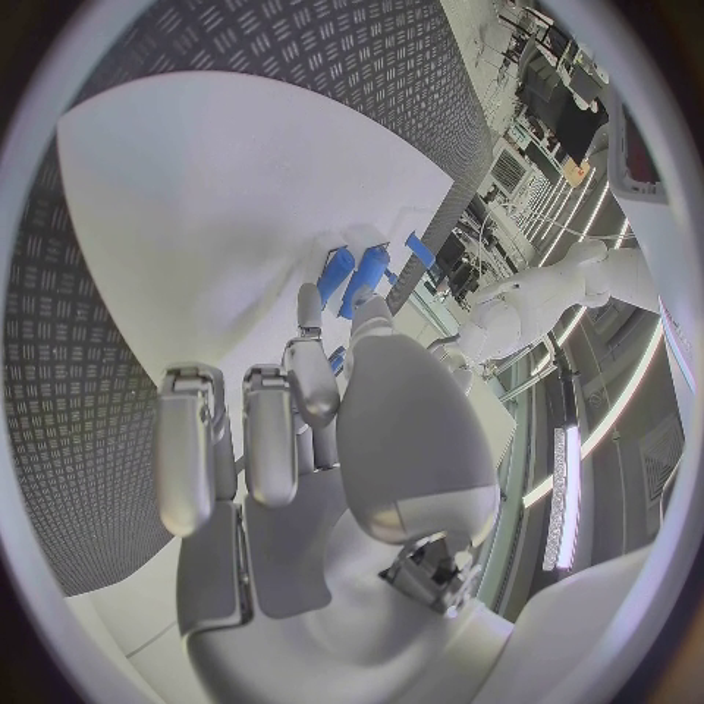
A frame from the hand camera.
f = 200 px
1. Give me the depth of the surface at (367, 181).
11.6 centimeters
2. Give me the depth of the surface at (427, 144).
13.5 centimeters
3. Give me the depth of the surface at (273, 297).
12.6 centimeters
4. Give me the depth of the surface at (321, 264).
12.6 centimeters
5. Give me the depth of the surface at (241, 179).
6.1 centimeters
